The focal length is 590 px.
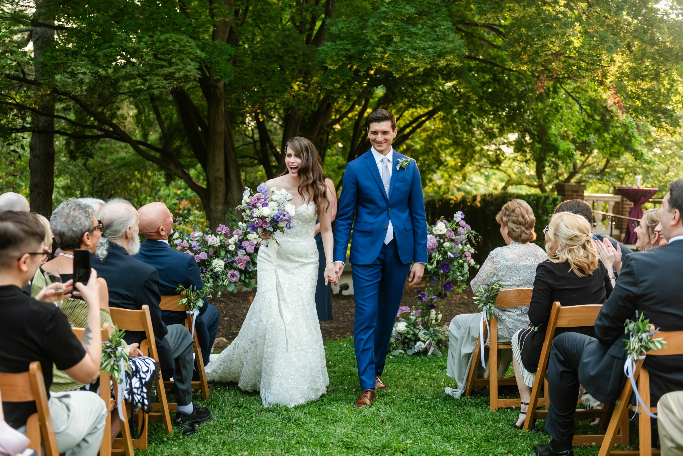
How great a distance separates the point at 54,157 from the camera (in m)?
10.1

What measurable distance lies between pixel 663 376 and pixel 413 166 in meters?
2.54

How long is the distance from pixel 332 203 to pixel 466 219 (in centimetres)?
824

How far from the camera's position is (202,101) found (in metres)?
11.2

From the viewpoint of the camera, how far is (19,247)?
7.64 feet

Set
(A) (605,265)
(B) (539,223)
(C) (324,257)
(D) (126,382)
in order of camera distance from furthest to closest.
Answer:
(B) (539,223) > (C) (324,257) > (A) (605,265) > (D) (126,382)

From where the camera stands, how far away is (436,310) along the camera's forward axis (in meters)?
6.86

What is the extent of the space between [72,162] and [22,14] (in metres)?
8.39

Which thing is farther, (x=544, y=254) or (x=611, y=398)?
(x=544, y=254)

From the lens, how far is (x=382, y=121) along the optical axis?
4.68m

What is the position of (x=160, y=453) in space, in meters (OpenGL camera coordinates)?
(-1.10, -1.38, -3.58)

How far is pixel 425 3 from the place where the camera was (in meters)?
7.48

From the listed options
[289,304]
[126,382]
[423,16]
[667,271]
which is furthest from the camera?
[423,16]

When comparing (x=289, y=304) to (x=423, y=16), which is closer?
(x=289, y=304)

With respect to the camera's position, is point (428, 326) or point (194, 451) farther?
point (428, 326)

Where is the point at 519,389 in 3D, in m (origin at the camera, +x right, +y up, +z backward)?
(1.26, -1.14, -4.15)

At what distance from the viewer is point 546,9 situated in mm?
7844

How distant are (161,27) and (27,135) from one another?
9404mm

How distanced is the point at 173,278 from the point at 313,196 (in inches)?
53.5

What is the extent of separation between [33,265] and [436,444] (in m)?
2.64

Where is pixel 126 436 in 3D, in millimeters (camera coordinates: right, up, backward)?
(-1219, -1184, -3324)

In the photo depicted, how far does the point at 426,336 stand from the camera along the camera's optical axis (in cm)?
642

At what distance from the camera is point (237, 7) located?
8875 mm
